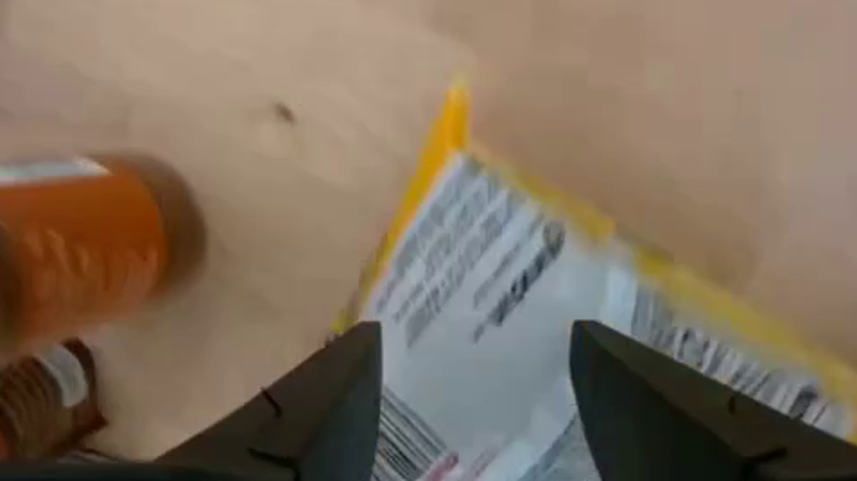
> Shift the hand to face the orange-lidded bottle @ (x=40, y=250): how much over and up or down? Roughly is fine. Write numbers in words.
left by ninety millimetres; up by twelve millimetres
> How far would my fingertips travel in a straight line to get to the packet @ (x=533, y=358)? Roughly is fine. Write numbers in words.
eighteen millimetres
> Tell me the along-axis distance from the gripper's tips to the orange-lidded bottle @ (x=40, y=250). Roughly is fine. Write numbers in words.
sixteen millimetres
